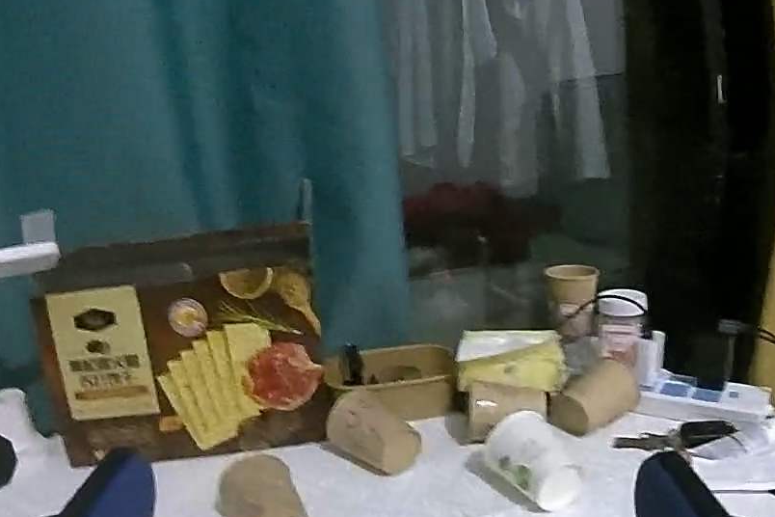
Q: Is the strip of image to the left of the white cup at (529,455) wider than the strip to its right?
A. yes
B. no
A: A.
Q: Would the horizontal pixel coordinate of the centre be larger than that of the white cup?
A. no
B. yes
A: A.
